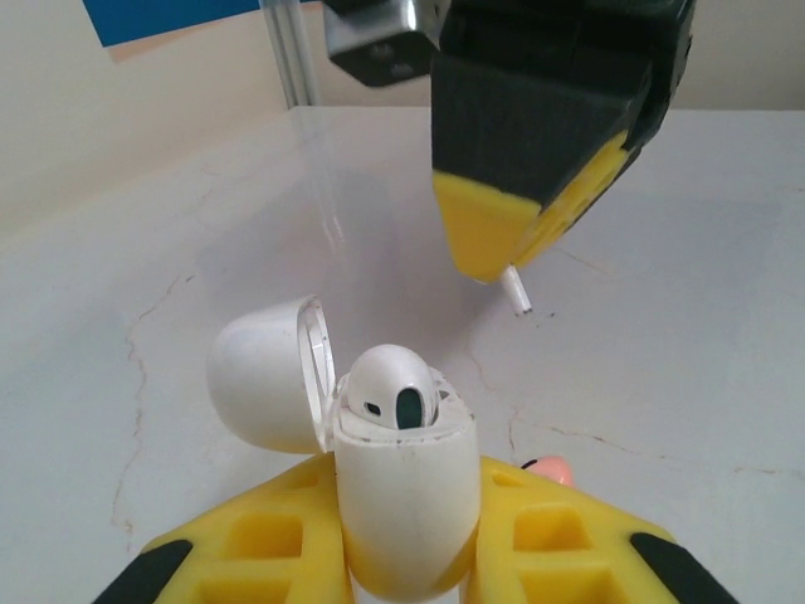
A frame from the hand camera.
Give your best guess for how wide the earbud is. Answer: About 1.3 cm across.
